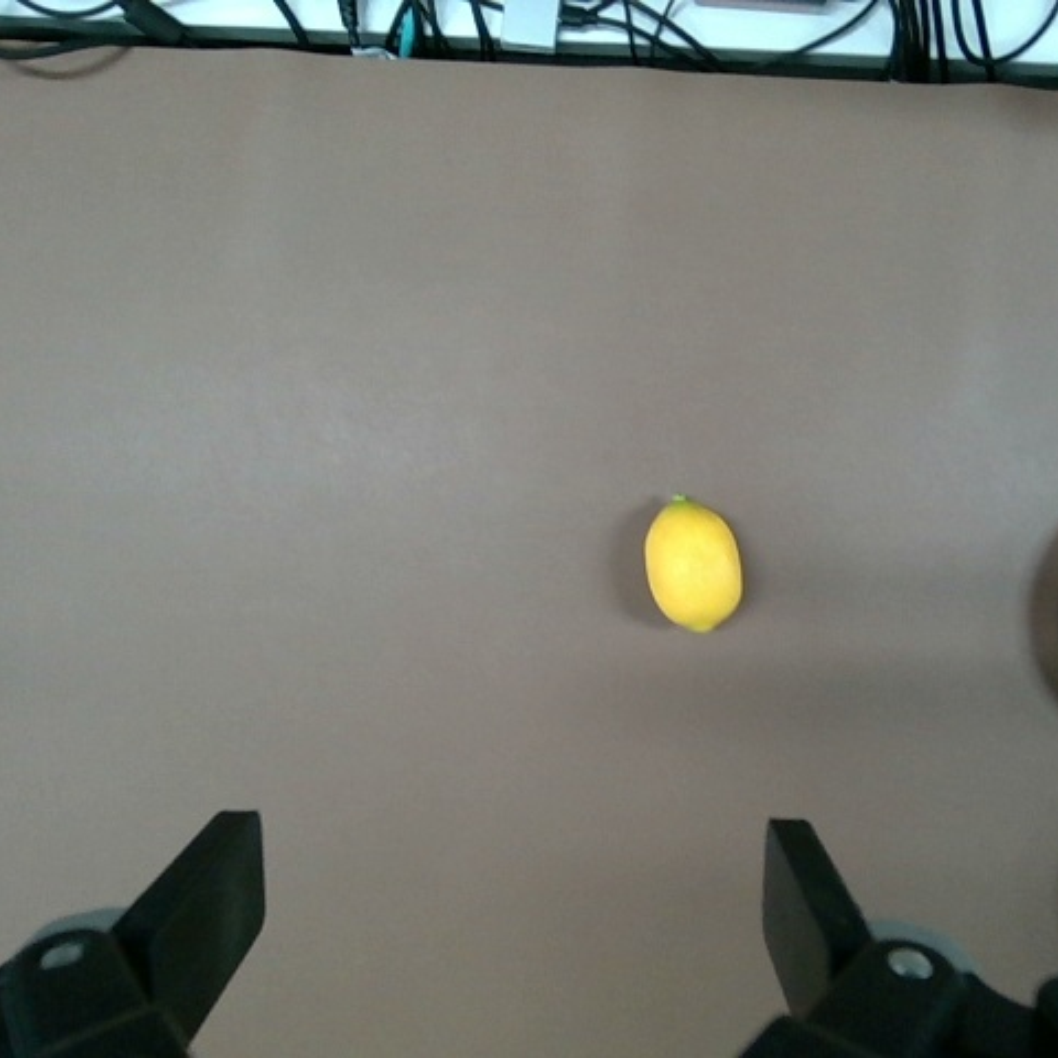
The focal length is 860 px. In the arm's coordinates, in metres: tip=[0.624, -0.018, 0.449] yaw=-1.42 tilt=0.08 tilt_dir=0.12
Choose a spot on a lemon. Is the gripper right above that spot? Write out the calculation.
Lemon: at (691, 549)
Where the gripper would land: (555, 620)
Error right in the picture: about 0.091 m
Error up in the picture: about 0.050 m
Picture right, in the arm's axes = (cos(yaw), sin(yaw)) = (cos(-1.42), sin(-1.42)) = (0.150, -0.989)
Picture up, in the arm's axes = (-sin(yaw), cos(yaw)) = (0.989, 0.150)
Move = error right * picture right + error up * picture up = 0.091 * (0.150, -0.989) + 0.050 * (0.989, 0.150) = (0.063, -0.082) m
Target = tip + move = (0.624, -0.018) + (0.063, -0.082) = (0.687, -0.100) m
Length of the move = sqrt(0.063^2 + (-0.082)^2) = 0.103 m
Lined up (within 0.02 m)? 0.103 >= 0.02, so no
